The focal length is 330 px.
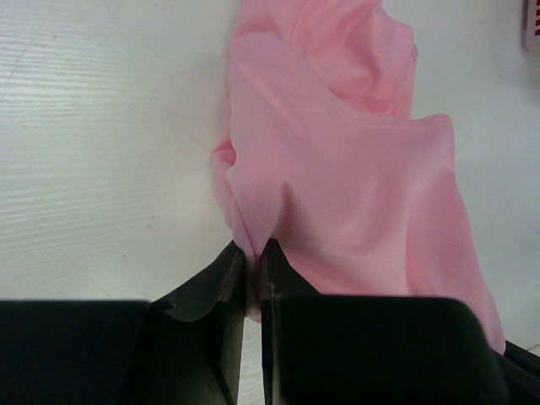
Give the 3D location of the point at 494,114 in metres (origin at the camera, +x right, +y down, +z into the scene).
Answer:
(0.268, -0.110, 0.383)

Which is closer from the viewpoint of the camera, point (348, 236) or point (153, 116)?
point (348, 236)

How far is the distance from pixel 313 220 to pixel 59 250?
18.2 cm

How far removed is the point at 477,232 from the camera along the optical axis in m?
0.40

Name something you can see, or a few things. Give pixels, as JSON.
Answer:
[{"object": "pink t-shirt", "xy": [354, 185]}]

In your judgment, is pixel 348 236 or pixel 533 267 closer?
pixel 348 236

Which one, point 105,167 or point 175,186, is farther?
point 175,186

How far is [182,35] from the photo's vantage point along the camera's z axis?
0.781 ft

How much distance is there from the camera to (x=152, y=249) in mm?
252

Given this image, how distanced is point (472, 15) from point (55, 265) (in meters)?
0.46

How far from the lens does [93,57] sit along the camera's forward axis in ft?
0.72

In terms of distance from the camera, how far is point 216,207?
0.27 meters

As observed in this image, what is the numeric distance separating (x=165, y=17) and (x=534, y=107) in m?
0.45

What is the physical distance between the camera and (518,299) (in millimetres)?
452

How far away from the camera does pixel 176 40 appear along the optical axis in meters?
0.24

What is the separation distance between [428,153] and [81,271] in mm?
261

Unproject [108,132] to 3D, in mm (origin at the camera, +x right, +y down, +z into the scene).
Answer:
(-110, -52, 228)

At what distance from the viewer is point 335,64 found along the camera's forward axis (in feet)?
0.88
